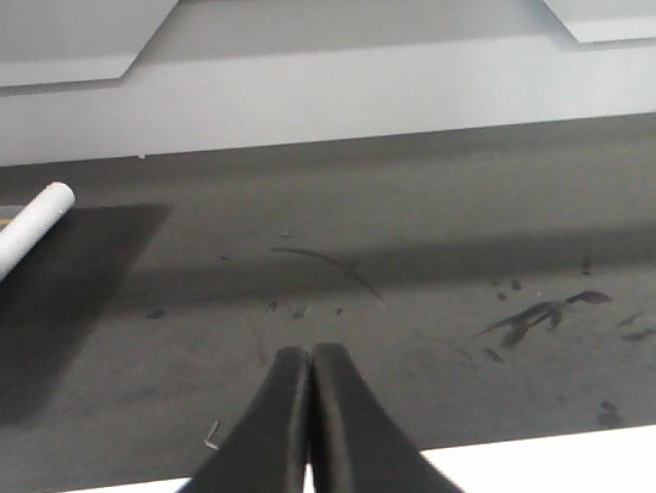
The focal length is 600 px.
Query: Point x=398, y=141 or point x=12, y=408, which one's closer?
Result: point x=12, y=408
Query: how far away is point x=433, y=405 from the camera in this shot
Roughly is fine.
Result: 40 cm
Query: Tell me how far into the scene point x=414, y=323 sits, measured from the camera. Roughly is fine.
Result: 49 cm
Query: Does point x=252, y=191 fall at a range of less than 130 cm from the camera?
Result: yes
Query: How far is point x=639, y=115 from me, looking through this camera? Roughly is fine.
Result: 104 cm
